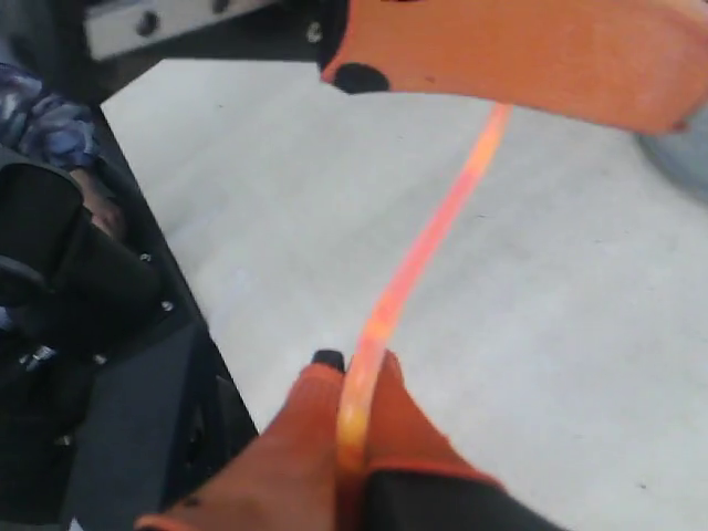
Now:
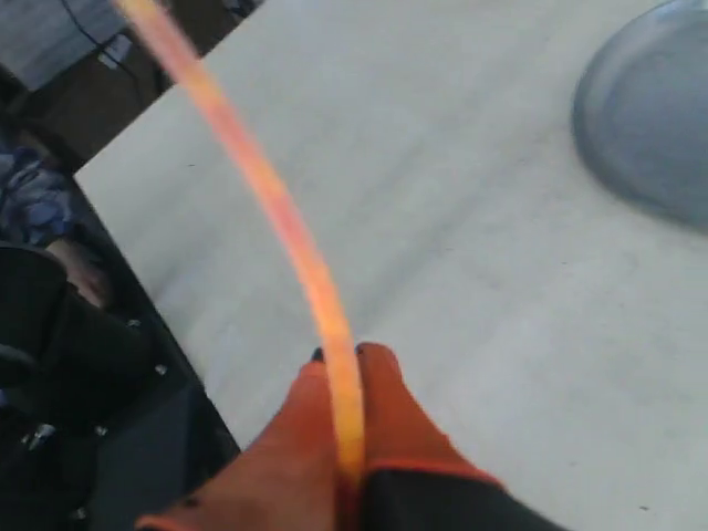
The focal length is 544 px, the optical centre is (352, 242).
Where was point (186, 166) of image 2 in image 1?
[212, 107]
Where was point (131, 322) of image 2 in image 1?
[143, 256]
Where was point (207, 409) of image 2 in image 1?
[209, 351]
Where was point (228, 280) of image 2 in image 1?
[243, 226]
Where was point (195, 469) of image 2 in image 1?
[191, 408]
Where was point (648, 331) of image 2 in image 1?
[680, 320]
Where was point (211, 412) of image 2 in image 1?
[213, 354]
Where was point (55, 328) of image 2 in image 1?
[64, 248]
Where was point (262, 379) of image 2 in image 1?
[268, 328]
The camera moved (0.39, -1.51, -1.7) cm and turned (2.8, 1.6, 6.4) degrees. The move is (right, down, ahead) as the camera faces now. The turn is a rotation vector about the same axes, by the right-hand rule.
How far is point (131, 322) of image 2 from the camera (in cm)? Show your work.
Same point in image 1: (143, 256)
Lens distortion: small
Corrected for the turn = (143, 256) rotated by (-2.8, -1.6, -6.4) degrees = (129, 307)
Shift in y = 307 - 322 = -15 px
Pixels from centre = 307 - 242 = 65 px
Depth = (focal length * move down - pixels from centre * move ahead) / shift = (544 * (-1.51) - 65 * (-1.7)) / (-15) = (-821.44 - (-110.5)) / (-15) = -710.94 / (-15) = 47.4 cm
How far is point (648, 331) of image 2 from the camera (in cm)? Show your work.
Same point in image 1: (680, 320)
Lens distortion: small
Corrected for the turn = (680, 320) rotated by (-2.8, -1.6, -6.4) degrees = (670, 310)
Shift in x = 670 - 648 = 22 px
Pixels from centre = 670 - 352 = 318 px
Depth = (focal length * move right - pixels from centre * move ahead) / shift = (544 * 0.39 - 318 * (-1.7)) / 22 = (212.16 - (-540.6)) / 22 = 752.76 / 22 = 34.2 cm
